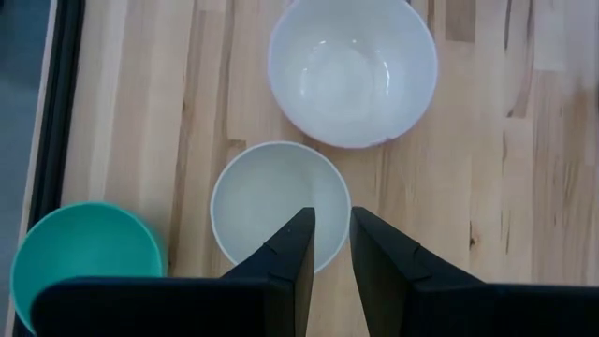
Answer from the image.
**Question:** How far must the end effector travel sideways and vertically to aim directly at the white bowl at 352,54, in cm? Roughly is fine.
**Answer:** Right 6 cm; up 6 cm

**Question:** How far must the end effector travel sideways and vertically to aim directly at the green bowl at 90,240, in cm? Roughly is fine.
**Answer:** Left 27 cm; down 15 cm

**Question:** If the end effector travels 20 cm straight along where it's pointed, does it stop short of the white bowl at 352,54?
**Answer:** Yep

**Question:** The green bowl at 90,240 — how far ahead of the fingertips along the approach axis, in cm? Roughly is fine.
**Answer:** 22 cm

